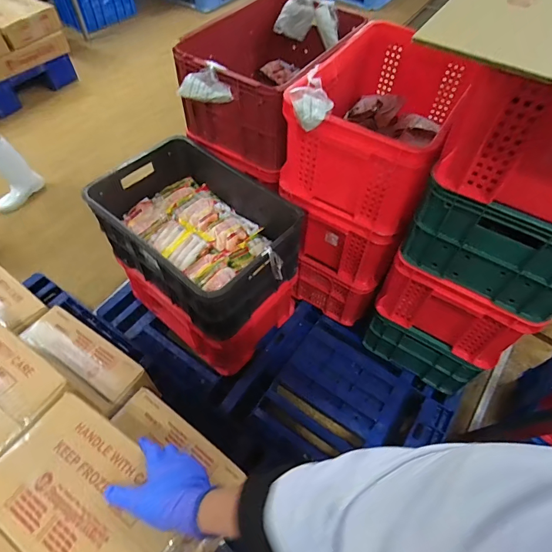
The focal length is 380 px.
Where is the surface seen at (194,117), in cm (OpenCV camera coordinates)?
(-23.2, -45.4, 107.1)

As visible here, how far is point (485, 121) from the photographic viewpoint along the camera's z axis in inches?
22.03

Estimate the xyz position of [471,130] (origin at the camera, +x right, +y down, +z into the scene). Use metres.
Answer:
(0.314, -0.235, 0.593)

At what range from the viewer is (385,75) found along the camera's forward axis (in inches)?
43.87

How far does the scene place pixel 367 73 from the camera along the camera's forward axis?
3.662 feet

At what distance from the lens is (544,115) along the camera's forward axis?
53.1 centimetres

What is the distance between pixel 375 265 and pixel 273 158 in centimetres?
40.2

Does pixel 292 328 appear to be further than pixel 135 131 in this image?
No

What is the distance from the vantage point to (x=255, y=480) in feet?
3.542

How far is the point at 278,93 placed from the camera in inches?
33.07

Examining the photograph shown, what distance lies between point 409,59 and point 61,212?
65.75 inches

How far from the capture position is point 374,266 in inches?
40.81

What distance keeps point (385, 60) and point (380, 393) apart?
1.017 metres

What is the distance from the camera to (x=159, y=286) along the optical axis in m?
1.080

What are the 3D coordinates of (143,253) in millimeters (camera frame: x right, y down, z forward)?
(-340, -59, 976)

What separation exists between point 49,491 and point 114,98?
2.386 meters

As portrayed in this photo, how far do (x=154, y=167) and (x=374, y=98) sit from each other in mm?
685

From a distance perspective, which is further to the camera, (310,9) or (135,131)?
(135,131)

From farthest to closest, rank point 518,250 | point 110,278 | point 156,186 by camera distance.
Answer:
point 110,278 > point 156,186 > point 518,250

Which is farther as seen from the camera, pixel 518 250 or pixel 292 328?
pixel 292 328

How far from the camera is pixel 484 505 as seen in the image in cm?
17.8

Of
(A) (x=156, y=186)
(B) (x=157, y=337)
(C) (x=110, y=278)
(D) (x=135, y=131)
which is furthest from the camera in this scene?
(D) (x=135, y=131)

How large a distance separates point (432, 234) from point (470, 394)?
87.2 centimetres
